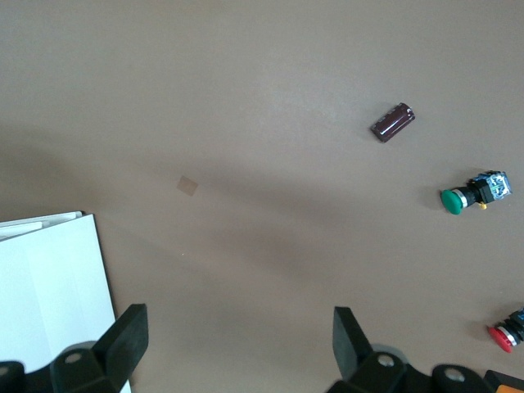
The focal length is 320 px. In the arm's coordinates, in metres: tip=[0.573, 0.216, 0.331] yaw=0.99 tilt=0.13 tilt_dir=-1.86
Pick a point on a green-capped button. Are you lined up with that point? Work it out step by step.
Green-capped button: at (473, 192)
Where the gripper would land: (281, 203)
Offset right in the picture ≈ 0.268 m
Offset up in the picture ≈ 0.022 m
Picture right, in the arm's axes = (cos(yaw), sin(yaw)) = (cos(0.99), sin(0.99)) = (0.549, 0.836)
Picture up, in the arm's axes = (-sin(yaw), cos(yaw)) = (-0.836, 0.549)
Move = offset right × picture right + offset up × picture up = 0.268 × (0.549, 0.836) + 0.022 × (-0.836, 0.549) = (0.129, 0.236) m
Goal = tip + move = (0.573, 0.216) + (0.129, 0.236) = (0.702, 0.452) m
Length of the move = √(0.129² + 0.236²) = 0.269 m
Lined up (within 0.02 m)? 0.269 ≥ 0.02, so no
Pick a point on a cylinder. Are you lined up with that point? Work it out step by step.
Cylinder: at (394, 123)
Where the gripper would land: (281, 203)
Offset right in the picture ≈ 0.155 m
Offset up in the picture ≈ 0.117 m
Picture right, in the arm's axes = (cos(yaw), sin(yaw)) = (cos(0.99), sin(0.99)) = (0.549, 0.836)
Picture up, in the arm's axes = (-sin(yaw), cos(yaw)) = (-0.836, 0.549)
Move = offset right × picture right + offset up × picture up = 0.155 × (0.549, 0.836) + 0.117 × (-0.836, 0.549) = (-0.013, 0.194) m
Goal = tip + move = (0.573, 0.216) + (-0.013, 0.194) = (0.560, 0.410) m
Length of the move = √((-0.013)² + 0.194²) = 0.194 m
Lined up (within 0.02 m)? 0.194 ≥ 0.02, so no
